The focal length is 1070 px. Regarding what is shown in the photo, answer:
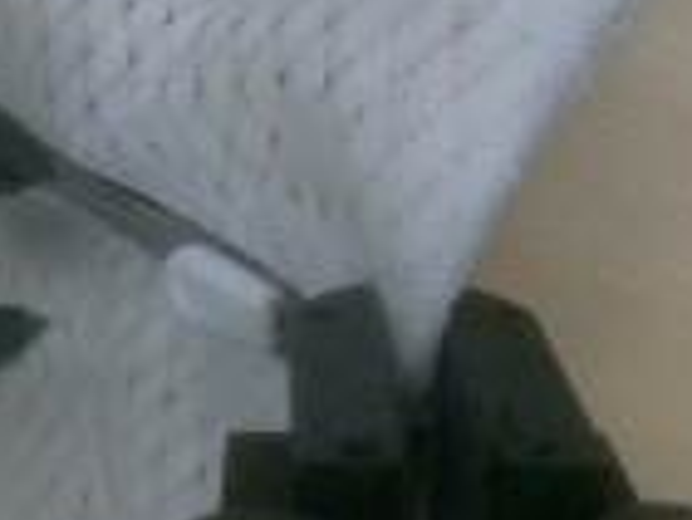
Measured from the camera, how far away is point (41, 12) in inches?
5.96

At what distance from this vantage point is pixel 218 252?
0.432 feet

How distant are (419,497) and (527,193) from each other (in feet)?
0.303

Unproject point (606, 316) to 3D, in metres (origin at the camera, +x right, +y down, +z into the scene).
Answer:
(0.042, 0.009, 0.176)

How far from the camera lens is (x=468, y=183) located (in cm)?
10.0

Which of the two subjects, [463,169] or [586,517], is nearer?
[586,517]

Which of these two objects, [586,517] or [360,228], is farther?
[360,228]

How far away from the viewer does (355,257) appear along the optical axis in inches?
4.53

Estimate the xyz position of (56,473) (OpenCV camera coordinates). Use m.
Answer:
(-0.048, 0.036, 0.175)

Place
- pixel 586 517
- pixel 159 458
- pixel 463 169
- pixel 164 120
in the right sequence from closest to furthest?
pixel 586 517 < pixel 463 169 < pixel 164 120 < pixel 159 458

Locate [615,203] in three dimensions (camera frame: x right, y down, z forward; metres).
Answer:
(0.044, -0.009, 0.176)

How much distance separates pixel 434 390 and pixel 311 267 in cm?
3.1

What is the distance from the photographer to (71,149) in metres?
0.154

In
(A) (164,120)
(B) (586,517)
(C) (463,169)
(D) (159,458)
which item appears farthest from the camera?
(D) (159,458)

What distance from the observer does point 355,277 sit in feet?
0.381

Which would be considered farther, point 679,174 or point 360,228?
point 679,174

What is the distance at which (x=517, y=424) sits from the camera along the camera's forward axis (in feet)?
0.260

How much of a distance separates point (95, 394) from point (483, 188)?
9.4 cm

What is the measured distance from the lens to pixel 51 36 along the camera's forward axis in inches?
5.87

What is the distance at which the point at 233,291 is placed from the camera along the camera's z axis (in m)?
0.128

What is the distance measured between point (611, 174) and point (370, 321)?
9.0 centimetres

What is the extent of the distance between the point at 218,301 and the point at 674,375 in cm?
8.2

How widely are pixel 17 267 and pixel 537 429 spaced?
0.119m
